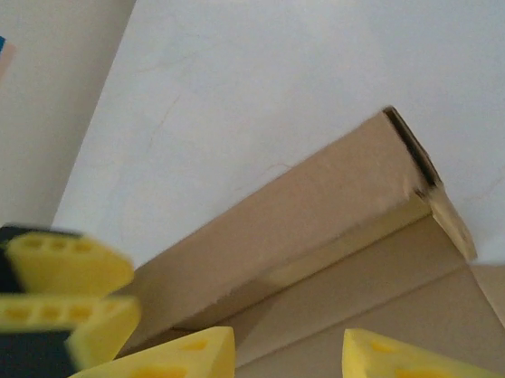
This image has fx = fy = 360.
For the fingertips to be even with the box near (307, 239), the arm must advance 3.3 in.
